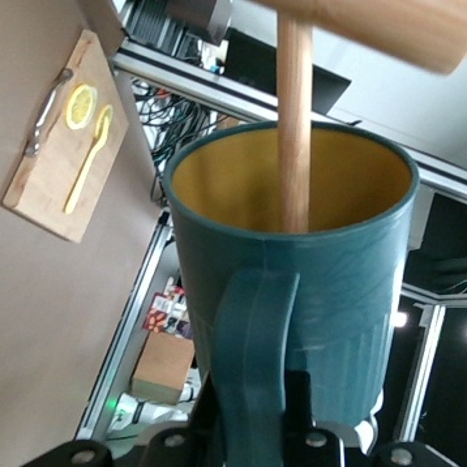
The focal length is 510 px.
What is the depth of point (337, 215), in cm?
20.4
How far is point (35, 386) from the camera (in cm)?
100.8
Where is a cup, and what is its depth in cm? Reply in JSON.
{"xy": [303, 303], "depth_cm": 13.5}
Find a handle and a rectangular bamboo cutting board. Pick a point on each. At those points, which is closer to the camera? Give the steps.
Handle: pixel (260, 296), depth ≈ 12.6 cm
Rectangular bamboo cutting board: pixel (45, 176), depth ≈ 62.9 cm
Comparison: 12.6 < 62.9
Answer: handle
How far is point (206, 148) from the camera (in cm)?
17.7
